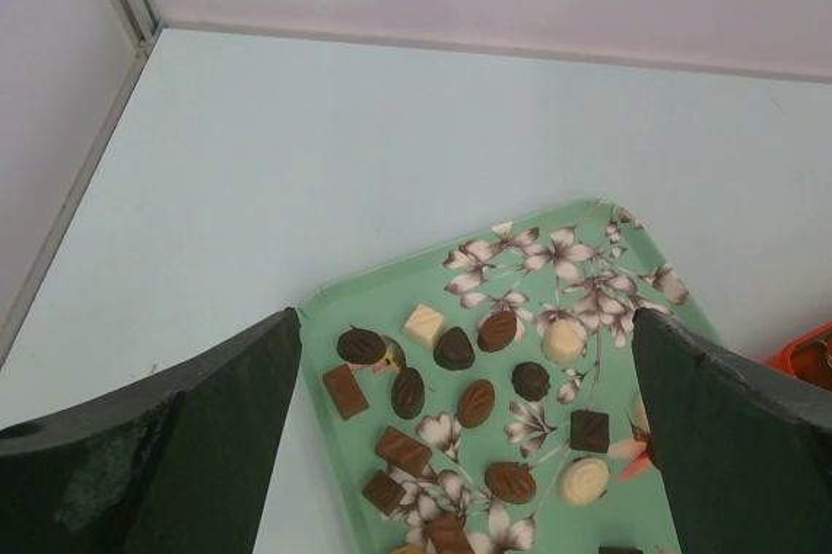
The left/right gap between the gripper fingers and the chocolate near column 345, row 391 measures 8.8 cm to the left.
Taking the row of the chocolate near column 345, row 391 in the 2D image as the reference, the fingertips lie above it.
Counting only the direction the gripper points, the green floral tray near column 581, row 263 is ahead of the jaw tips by 22.4 cm.
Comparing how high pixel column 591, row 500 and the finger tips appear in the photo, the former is lower.
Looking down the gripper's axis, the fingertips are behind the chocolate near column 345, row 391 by 10.1 cm.
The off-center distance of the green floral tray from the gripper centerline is 9.6 cm to the right.
